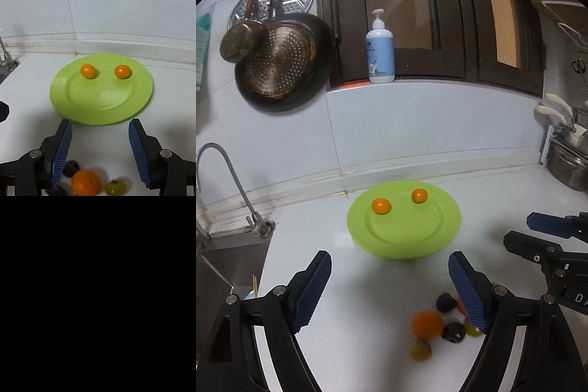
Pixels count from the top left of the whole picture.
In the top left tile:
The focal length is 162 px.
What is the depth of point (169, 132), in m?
0.248
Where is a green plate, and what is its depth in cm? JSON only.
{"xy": [137, 101], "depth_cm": 29.3}
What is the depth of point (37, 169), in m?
0.068
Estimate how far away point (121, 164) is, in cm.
21.7
